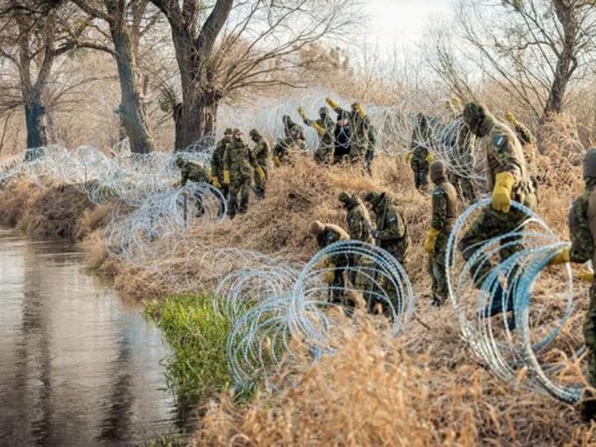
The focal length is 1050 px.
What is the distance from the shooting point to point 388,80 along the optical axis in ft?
138

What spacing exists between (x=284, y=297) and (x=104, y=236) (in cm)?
1230

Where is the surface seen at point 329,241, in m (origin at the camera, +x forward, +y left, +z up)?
(11.29, -0.34, -0.19)

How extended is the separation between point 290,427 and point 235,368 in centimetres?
369

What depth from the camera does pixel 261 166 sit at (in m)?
20.5

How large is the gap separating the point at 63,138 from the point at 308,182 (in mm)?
45469

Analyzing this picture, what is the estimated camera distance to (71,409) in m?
9.47

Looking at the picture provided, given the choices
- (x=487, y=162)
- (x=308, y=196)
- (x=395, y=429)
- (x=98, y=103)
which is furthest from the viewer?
(x=98, y=103)

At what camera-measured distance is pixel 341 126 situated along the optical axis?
19460 mm

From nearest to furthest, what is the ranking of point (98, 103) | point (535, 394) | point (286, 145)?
point (535, 394) → point (286, 145) → point (98, 103)

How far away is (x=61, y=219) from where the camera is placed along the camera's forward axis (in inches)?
1128

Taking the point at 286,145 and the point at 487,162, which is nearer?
the point at 487,162

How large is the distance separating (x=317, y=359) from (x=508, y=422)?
169 cm

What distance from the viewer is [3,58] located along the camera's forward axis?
35042 mm

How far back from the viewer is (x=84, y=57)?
35.2m

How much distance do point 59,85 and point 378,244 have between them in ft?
124

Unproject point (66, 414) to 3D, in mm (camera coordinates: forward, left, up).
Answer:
(9286, 2038, -1686)

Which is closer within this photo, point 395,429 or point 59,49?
point 395,429

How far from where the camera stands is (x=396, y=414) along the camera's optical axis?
18.8ft

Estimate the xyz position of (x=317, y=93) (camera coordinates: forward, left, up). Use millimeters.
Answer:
(29839, -568, 3685)

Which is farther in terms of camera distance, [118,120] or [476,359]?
[118,120]

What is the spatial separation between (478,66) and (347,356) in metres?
20.5

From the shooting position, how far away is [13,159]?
123ft
